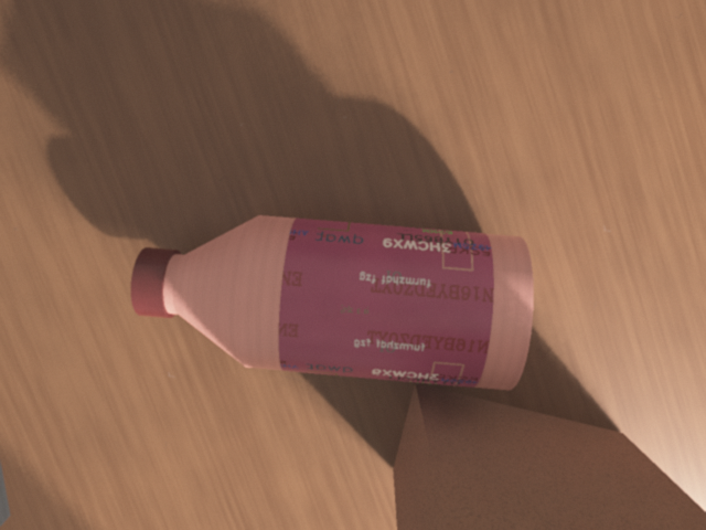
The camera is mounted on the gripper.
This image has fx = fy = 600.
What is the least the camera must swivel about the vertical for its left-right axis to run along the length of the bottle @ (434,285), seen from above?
Around 5 degrees.
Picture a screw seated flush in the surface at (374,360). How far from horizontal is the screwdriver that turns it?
Around 55 degrees.
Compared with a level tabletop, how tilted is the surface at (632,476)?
Around 90 degrees.
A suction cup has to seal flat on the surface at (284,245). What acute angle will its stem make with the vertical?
Around 44 degrees.
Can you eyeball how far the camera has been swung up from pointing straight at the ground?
Around 7 degrees.
